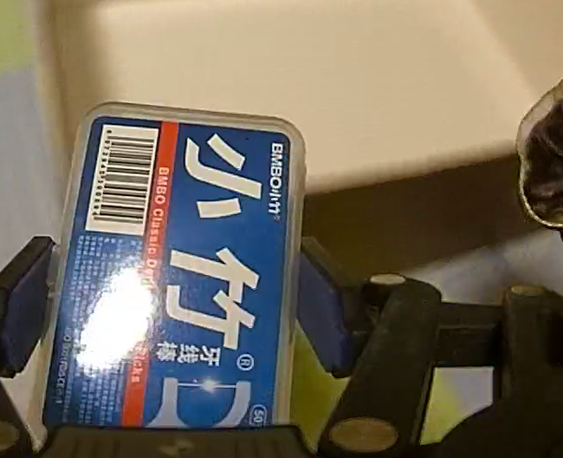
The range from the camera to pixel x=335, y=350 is 119 mm.
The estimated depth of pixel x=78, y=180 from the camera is 140 mm.
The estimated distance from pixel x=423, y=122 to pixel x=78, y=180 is 330 mm.
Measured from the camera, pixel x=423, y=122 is 431 mm away.
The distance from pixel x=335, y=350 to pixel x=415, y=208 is 176 mm.
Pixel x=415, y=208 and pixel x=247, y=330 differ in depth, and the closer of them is pixel x=247, y=330.
